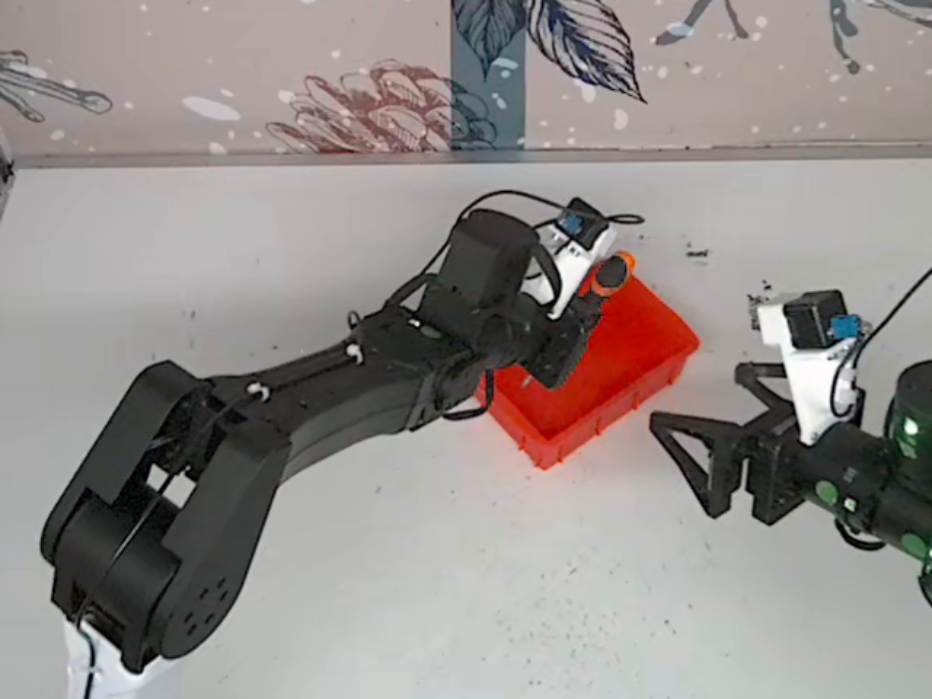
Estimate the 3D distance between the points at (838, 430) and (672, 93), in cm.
62.7
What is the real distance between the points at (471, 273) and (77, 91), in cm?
66.1
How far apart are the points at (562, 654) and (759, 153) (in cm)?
67.0
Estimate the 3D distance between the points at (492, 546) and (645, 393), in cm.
21.0
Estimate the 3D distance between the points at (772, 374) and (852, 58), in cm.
56.2
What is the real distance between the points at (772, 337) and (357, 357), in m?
0.264
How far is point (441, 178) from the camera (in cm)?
121.6
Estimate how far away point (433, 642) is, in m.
0.880
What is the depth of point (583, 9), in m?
1.145
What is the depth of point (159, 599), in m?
0.520
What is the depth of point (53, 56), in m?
1.167
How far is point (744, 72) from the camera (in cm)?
120.4
